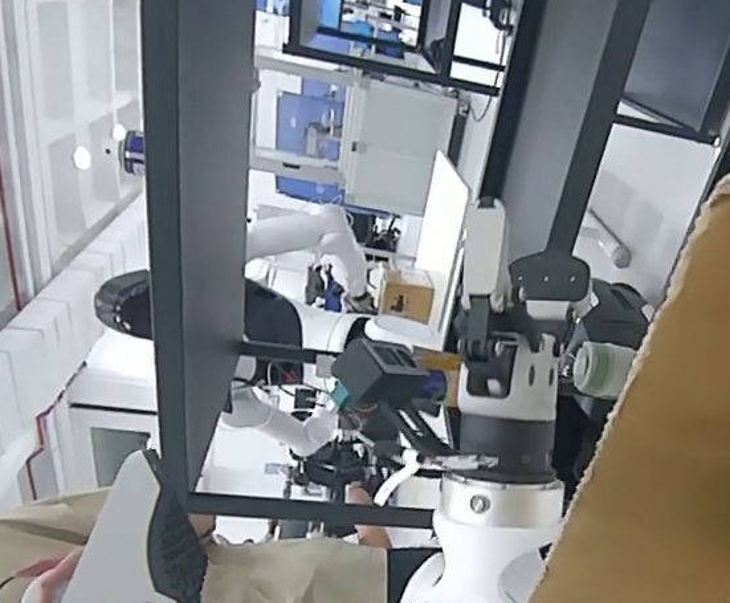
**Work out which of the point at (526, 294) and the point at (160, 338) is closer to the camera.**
The point at (526, 294).

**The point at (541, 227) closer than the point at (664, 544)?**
No.

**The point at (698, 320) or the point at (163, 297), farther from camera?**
The point at (163, 297).

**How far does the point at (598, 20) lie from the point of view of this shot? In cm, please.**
52.2 centimetres.

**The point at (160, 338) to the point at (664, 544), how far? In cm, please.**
55.5 centimetres.

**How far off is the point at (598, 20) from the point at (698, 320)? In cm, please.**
50.9 centimetres.

